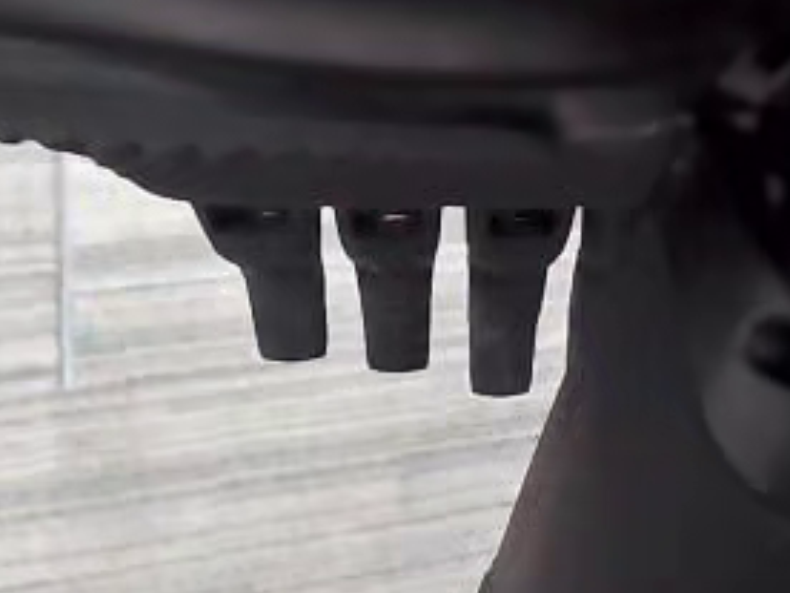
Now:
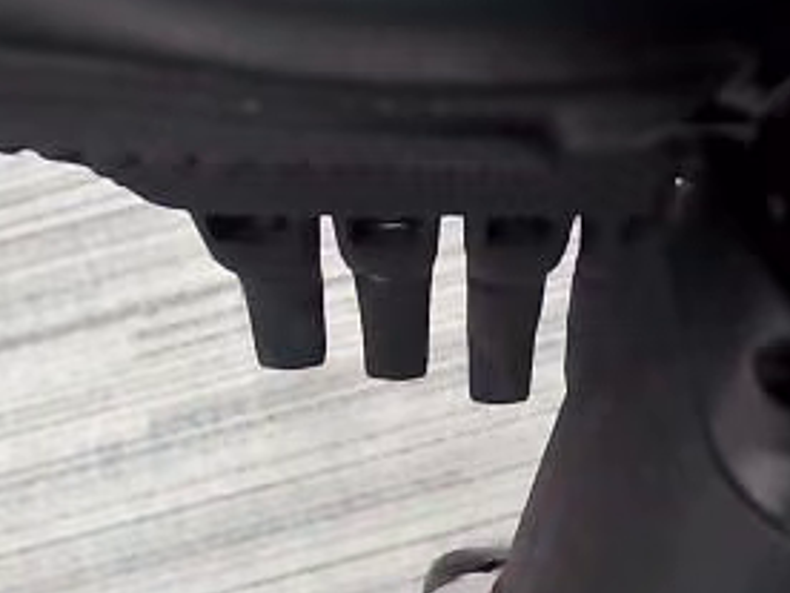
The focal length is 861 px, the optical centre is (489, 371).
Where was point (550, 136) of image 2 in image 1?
on the gripper
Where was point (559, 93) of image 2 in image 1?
on the gripper
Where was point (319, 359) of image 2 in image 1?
on the gripper
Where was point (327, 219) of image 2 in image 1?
on the gripper
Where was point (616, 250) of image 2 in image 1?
on the gripper
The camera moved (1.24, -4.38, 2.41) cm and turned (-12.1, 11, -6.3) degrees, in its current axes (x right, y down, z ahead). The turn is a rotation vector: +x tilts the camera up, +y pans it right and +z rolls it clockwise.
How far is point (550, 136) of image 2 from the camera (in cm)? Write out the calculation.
In image 1: it moves with the camera, so can't triangulate
Depth by eye ≈ 6.0 cm
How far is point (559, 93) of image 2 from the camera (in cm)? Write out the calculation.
In image 1: it moves with the camera, so can't triangulate
Depth by eye ≈ 5.5 cm
